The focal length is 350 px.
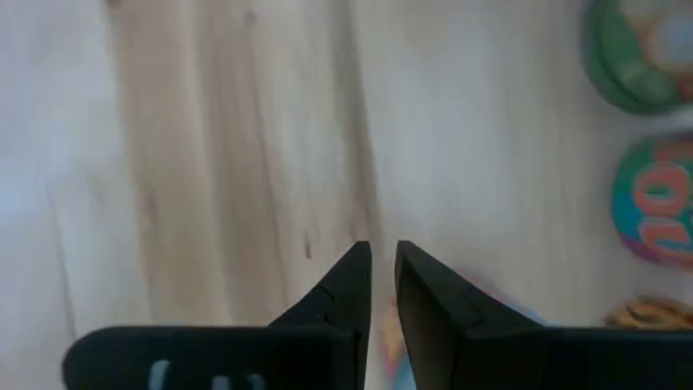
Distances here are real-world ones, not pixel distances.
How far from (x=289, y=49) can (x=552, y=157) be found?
158mm

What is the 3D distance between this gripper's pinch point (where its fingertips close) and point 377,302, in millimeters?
83

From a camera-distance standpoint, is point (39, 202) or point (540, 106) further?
point (39, 202)

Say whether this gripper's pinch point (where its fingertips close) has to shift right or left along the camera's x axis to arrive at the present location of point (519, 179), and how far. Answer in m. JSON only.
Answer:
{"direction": "right", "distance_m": 0.071}

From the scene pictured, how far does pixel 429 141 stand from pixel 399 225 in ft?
0.143

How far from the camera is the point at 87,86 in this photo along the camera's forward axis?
0.207 metres

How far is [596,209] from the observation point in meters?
0.169

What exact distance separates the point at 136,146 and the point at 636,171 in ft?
0.858

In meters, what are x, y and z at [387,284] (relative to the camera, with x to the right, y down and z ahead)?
(0.018, 0.044, 0.179)

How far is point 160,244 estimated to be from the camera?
0.210 meters

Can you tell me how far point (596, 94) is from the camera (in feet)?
0.532

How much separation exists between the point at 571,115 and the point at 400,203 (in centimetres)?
9.1

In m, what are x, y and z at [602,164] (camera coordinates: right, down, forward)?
(0.121, -0.016, 0.167)

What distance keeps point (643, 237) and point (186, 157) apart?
23.6 cm

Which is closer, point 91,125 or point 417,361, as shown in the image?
point 417,361

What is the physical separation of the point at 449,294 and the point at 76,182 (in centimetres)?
23.2

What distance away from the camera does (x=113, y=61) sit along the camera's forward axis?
0.681 feet

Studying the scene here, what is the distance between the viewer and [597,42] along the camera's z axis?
0.496 feet

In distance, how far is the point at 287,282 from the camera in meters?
0.212

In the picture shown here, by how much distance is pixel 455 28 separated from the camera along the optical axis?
0.169 meters

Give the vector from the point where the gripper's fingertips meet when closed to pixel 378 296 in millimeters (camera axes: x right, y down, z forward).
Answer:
(4, 33, 73)

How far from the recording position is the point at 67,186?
20.7cm

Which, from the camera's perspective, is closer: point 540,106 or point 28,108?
point 540,106

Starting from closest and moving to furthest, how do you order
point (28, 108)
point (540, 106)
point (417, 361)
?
point (417, 361)
point (540, 106)
point (28, 108)

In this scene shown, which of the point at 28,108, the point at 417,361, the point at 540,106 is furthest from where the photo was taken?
the point at 28,108

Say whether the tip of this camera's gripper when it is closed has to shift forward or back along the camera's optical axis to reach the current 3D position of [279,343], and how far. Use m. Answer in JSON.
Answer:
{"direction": "back", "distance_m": 0.075}

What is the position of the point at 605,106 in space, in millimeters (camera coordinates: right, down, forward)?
(119, -43, 162)
